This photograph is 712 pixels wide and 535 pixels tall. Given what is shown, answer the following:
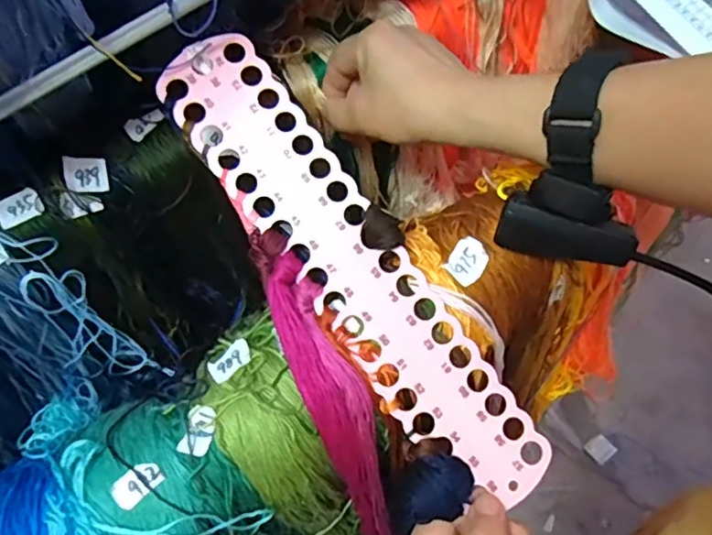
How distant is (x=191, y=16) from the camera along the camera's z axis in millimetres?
306

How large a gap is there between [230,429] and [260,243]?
9.5 cm

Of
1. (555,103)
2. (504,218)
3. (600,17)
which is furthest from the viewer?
(600,17)

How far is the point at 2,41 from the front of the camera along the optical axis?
0.885ft

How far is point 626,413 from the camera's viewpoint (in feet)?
4.39

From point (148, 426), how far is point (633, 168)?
272 millimetres

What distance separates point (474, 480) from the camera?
0.30m

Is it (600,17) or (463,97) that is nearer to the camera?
(463,97)

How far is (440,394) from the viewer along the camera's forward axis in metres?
0.31

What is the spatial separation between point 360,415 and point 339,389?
0.02 metres

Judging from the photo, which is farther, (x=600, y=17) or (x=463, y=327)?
(x=600, y=17)

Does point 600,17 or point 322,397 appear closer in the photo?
point 322,397

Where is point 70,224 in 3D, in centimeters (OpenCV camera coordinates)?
(-16.8, -2.5, 34.3)

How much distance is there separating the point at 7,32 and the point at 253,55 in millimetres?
116

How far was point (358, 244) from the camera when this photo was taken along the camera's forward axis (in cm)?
31.2

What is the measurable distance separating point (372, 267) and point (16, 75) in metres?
0.20

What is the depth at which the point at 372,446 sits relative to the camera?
0.31 meters

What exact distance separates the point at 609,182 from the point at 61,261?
314mm

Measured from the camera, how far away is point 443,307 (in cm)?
31.3

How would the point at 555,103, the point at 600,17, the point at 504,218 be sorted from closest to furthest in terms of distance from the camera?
the point at 555,103
the point at 504,218
the point at 600,17

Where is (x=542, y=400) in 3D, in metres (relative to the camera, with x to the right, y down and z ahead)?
(0.157, 0.112, 0.493)

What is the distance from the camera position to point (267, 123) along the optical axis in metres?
0.32

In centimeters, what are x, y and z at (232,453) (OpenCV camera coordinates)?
(-6.2, 9.3, 29.2)
